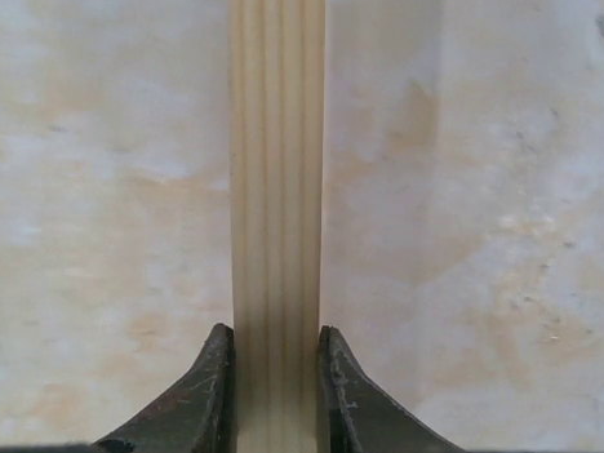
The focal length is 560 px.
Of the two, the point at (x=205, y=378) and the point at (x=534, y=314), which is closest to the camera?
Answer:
the point at (x=205, y=378)
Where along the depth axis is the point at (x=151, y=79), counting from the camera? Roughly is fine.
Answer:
17 centimeters
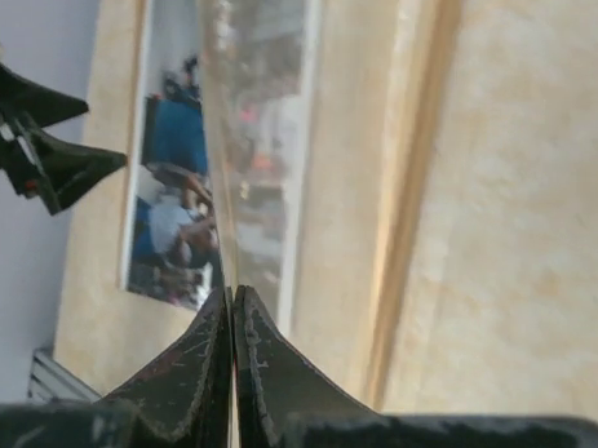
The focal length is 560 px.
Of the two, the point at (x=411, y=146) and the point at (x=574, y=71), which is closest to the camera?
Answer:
the point at (x=574, y=71)
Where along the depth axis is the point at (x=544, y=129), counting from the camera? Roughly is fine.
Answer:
39 centimeters
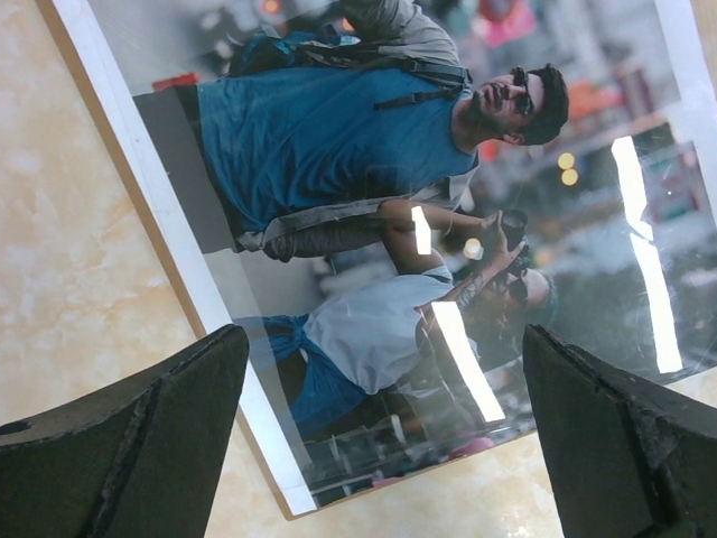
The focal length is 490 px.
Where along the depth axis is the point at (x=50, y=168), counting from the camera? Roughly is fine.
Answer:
27 centimeters
